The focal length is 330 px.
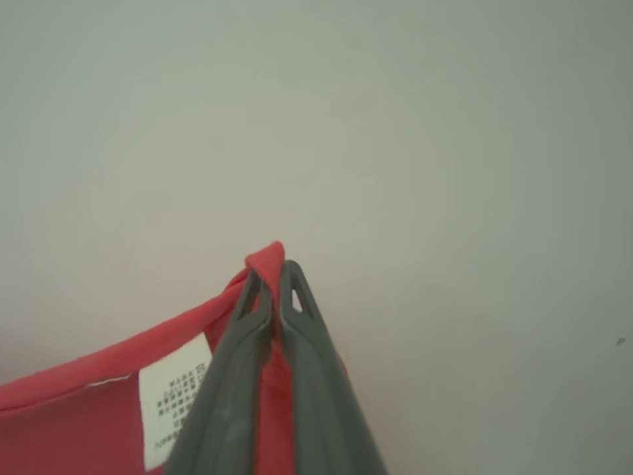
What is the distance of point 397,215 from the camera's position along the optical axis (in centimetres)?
25.9

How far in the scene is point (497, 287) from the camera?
9.62 inches

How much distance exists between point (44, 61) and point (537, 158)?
39.5 centimetres

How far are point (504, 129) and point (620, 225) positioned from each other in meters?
0.102

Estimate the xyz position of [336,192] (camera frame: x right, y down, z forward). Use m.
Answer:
(0.016, -0.035, 0.264)

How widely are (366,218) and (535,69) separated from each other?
5.87 inches

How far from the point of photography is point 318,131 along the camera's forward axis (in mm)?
266

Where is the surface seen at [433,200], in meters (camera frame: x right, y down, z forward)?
(0.089, -0.028, 0.256)

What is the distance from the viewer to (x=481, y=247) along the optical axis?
0.824ft

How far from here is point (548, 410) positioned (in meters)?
0.244

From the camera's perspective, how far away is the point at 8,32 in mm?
255

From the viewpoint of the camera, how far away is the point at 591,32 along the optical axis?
0.751ft

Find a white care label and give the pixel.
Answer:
(173, 396)

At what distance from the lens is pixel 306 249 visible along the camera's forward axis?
0.266 metres

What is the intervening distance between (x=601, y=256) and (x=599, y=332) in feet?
0.171
